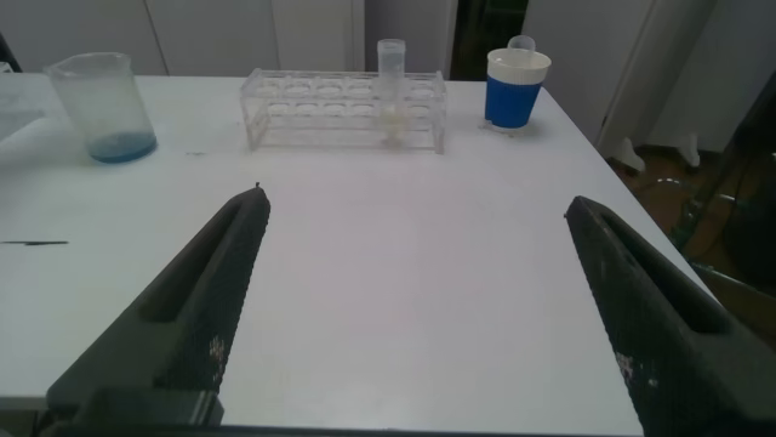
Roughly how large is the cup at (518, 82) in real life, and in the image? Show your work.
Real size ≈ 10.0 cm
Opposite edges: (516, 129), (520, 48)
Size in pixels = √((520 − 516)² + (129 − 48)²) = 81 px
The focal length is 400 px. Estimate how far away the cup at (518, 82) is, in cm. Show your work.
Distance = focal length × real size / size in pixels = 400 × 10.0 / 81 = 49.4 cm
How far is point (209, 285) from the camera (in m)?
0.08
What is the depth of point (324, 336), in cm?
28.5
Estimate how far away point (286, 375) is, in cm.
26.2
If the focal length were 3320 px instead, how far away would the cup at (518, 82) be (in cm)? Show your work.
Distance = focal length × real size / size in pixels = 3320 × 10.0 / 81 = 409.9 cm
